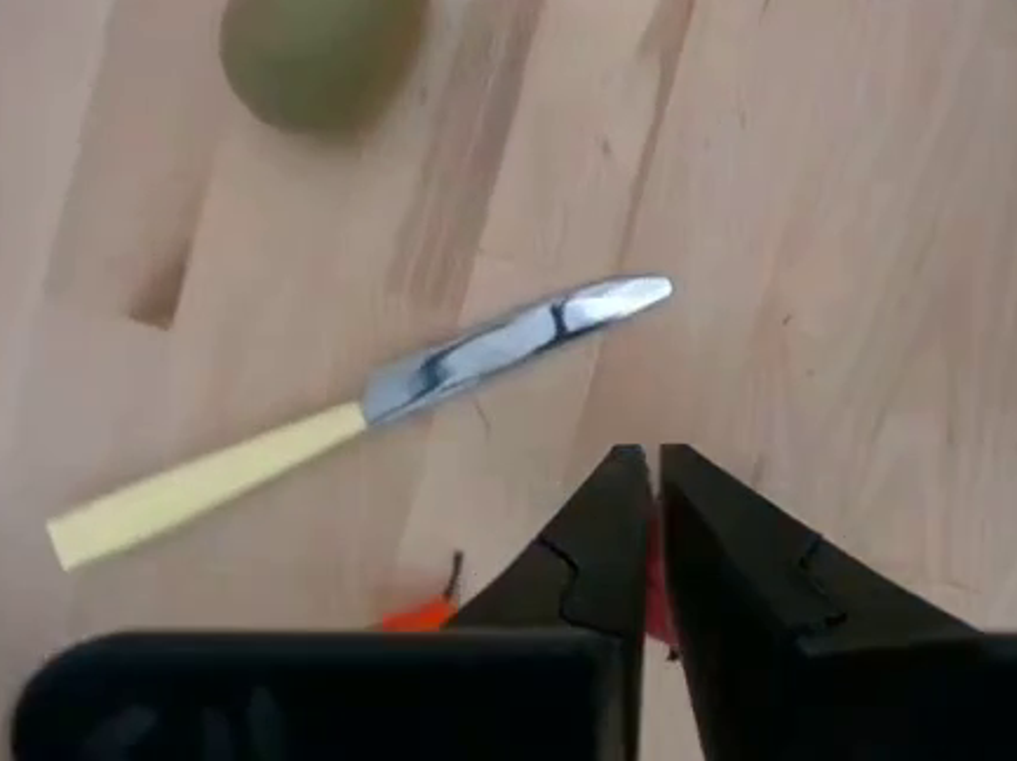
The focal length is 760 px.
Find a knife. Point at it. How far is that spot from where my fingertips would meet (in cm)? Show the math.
Where the fingertips would meet: pixel (646, 474), depth ≈ 10.9 cm
Knife: pixel (144, 508), depth ≈ 24.7 cm
Ahead = object depth - fingertip depth = 24.7 - 10.9 = 13.8 cm
Right of the fingertips ≈ -15.1 cm
Down from the fingertips ≈ 3.5 cm
Distance = √(ahead² + right² + down²) = √(13.8² + (-15.1)² + 3.5²) = 20.8 cm
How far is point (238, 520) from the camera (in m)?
0.255
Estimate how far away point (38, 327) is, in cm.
25.7
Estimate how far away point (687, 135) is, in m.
0.247
